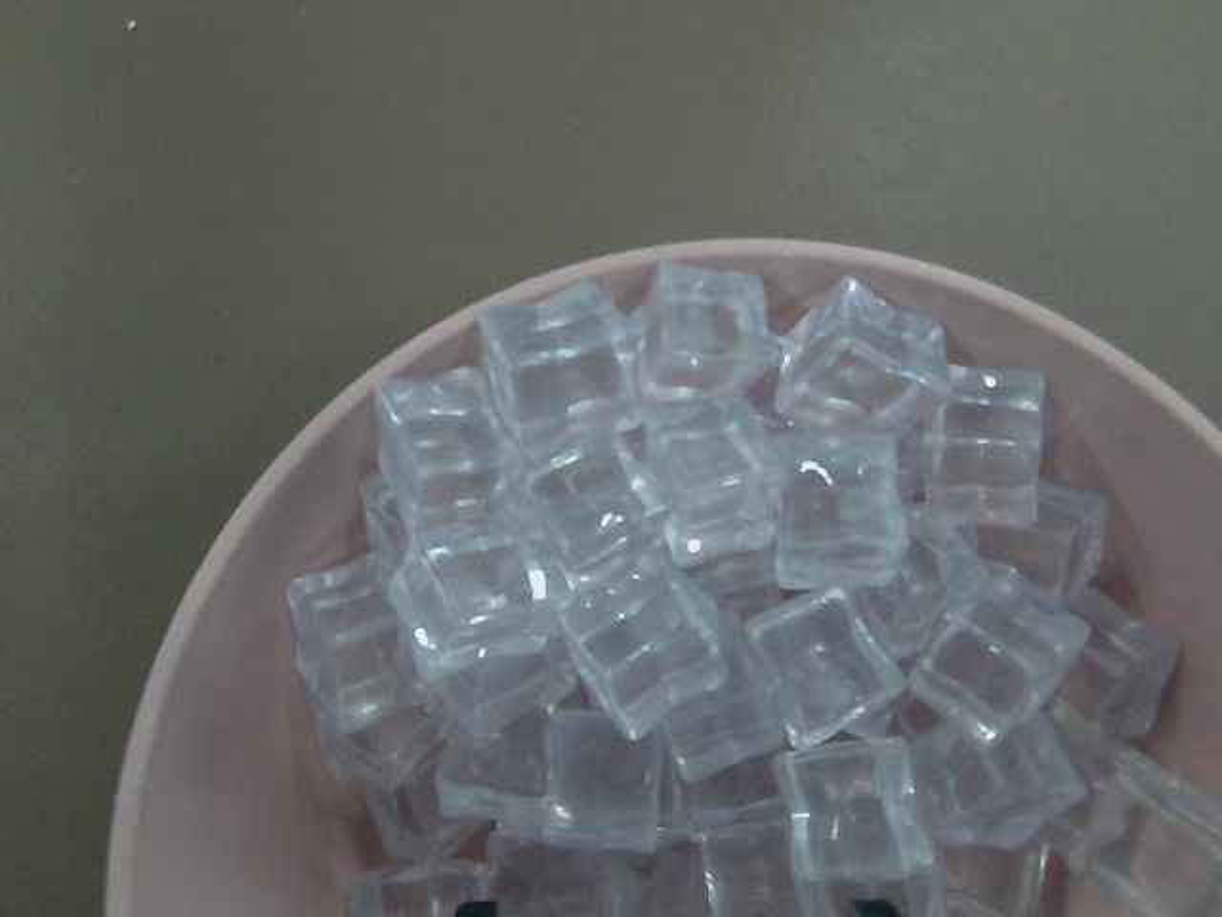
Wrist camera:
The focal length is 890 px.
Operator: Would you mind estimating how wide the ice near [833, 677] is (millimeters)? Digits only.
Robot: 20
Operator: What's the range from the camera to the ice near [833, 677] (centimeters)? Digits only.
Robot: 16.8
